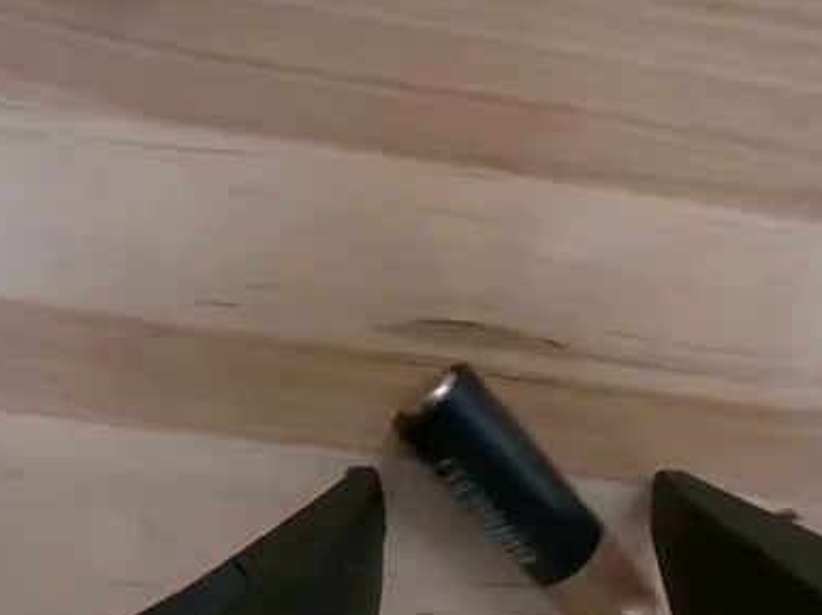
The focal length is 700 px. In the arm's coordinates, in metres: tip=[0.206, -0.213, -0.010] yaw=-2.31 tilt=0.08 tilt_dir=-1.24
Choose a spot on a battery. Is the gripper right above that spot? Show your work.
Battery: pixel (519, 509)
Spot straight below the gripper: (531, 500)
Error right in the image ≈ -0.003 m
Error up in the image ≈ 0.004 m
Image right, in the arm's axes = (cos(yaw), sin(yaw)) = (cos(-2.31), sin(-2.31)) = (-0.674, -0.739)
Image up, in the arm's axes = (-sin(yaw), cos(yaw)) = (0.739, -0.674)
Move = error right × image right + error up × image up = -0.003 × (-0.674, -0.739) + 0.004 × (0.739, -0.674) = (0.005, 0.000) m
Target = tip + move = (0.206, -0.213) + (0.005, 0.000) = (0.211, -0.213) m
Distance to move = √(0.005² + 0.000²) = 0.005 m
Lined up (within 0.02 m)? 0.005 < 0.02, so yes
